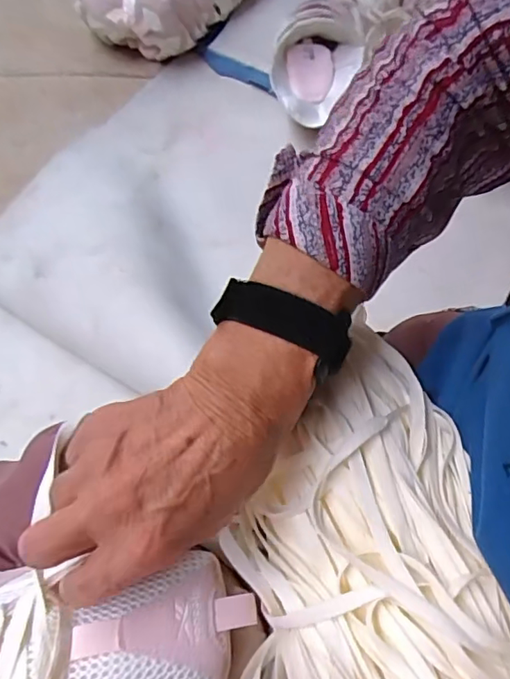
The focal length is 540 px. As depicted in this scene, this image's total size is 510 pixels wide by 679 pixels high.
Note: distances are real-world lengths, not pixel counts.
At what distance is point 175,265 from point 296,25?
0.51m

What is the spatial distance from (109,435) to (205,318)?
553 millimetres

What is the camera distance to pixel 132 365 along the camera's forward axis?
769mm

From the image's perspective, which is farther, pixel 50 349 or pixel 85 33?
pixel 85 33

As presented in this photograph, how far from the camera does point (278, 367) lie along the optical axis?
24.8cm

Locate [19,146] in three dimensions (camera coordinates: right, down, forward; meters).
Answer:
(-0.422, -0.360, 1.128)

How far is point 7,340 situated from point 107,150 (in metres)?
0.39

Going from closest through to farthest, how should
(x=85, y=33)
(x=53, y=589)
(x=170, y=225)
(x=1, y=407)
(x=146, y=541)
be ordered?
(x=146, y=541) < (x=53, y=589) < (x=1, y=407) < (x=170, y=225) < (x=85, y=33)

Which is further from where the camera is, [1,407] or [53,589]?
[1,407]

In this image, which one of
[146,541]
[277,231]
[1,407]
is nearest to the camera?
[146,541]

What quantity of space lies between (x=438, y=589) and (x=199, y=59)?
4.041ft

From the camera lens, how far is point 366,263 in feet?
0.82

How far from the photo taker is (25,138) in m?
1.14

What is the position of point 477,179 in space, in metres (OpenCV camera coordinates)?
(0.128, -0.091, 0.292)

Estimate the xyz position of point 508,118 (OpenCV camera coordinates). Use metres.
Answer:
(0.127, -0.109, 0.253)

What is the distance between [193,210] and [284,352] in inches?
31.56

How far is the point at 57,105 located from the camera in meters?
1.17

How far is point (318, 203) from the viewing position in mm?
248

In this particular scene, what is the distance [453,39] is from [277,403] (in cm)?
17.9

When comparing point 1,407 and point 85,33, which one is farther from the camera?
point 85,33

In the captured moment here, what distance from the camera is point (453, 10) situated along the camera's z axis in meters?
0.23

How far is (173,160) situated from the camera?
107.0 centimetres

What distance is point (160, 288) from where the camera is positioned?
0.81 meters
